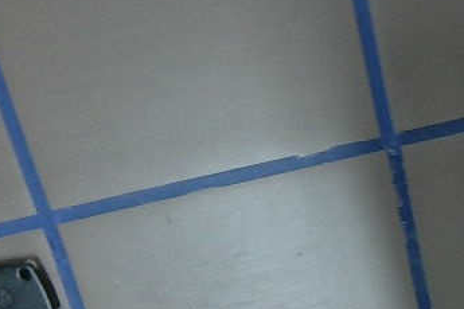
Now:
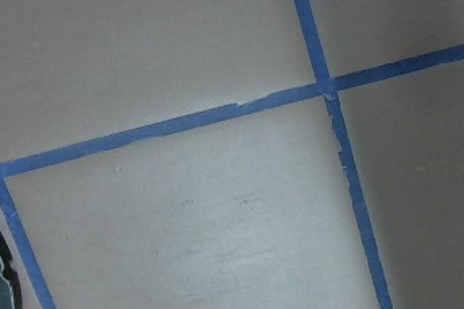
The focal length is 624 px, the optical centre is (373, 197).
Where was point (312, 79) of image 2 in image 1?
[376, 134]
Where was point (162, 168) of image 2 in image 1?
[217, 219]
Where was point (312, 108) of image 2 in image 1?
[374, 162]
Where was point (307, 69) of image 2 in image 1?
[372, 123]
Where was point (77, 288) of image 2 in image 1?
out of view
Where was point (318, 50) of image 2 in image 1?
[383, 104]
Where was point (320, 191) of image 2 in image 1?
[377, 246]
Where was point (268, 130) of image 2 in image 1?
[327, 184]
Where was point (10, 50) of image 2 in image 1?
[67, 96]
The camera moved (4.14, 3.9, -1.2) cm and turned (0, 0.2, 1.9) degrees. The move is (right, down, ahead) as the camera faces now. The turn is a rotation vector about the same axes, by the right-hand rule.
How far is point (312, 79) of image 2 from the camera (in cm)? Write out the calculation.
Same point in image 1: (376, 134)
Lens distortion: small
With the camera's turn undone = (376, 134) rotated by (0, -0.2, -1.9) degrees = (372, 134)
Disparity in x = 372 - 312 = 60 px
Pixels from centre = 372 - 373 = -1 px
Depth = (focal length * move right - pixels from centre * move ahead) / disparity = (624 * 4.14 - (-1) * (-1.2)) / 60 = (2583.36 - 1.2) / 60 = 2582.16 / 60 = 43.0 cm
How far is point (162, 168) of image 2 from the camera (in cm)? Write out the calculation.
Same point in image 1: (217, 219)
Lens distortion: small
With the camera's turn undone = (217, 219) rotated by (0, -0.2, -1.9) degrees = (216, 224)
Disparity in y = 224 - 168 = 56 px
Pixels from centre = 224 - 197 = 27 px
Depth = (focal length * move down - pixels from centre * move ahead) / disparity = (624 * 3.9 - 27 * (-1.2)) / 56 = (2433.6 - (-32.4)) / 56 = 2466 / 56 = 44.0 cm
